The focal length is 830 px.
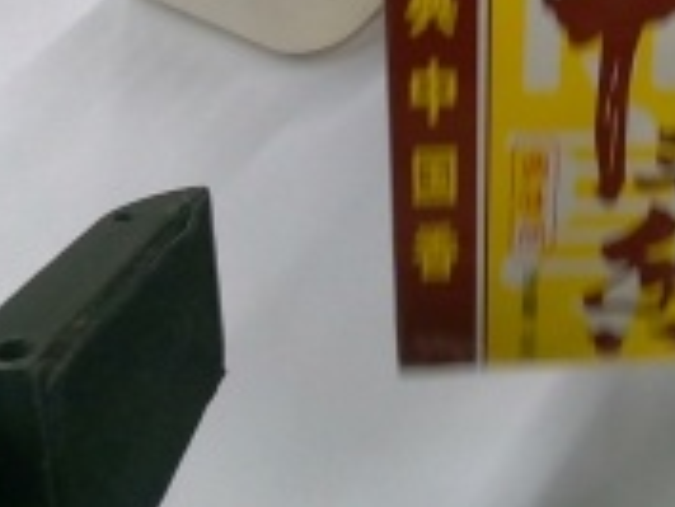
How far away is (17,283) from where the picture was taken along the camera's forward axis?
0.249m

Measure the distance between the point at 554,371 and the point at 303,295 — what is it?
6.6 cm

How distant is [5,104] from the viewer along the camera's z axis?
1.012 ft

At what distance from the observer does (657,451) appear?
0.152 meters

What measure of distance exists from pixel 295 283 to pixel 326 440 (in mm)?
43

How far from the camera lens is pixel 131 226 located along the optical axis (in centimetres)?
9.2

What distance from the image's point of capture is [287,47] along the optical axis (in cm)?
25.5

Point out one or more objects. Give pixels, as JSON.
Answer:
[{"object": "box", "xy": [615, 28]}]

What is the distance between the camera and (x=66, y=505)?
0.230ft

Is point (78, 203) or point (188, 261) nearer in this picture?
point (188, 261)

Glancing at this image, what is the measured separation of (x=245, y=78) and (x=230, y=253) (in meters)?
0.070

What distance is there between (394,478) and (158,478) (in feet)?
0.294

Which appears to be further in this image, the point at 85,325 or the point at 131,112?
the point at 131,112

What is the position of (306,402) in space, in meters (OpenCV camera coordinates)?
(-0.006, 0.033, 0.189)

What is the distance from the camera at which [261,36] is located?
0.845 ft

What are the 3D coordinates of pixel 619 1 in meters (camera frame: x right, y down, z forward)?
(0.035, -0.031, 0.096)

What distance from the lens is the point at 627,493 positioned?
0.493 ft

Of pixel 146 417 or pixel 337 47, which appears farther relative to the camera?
pixel 337 47
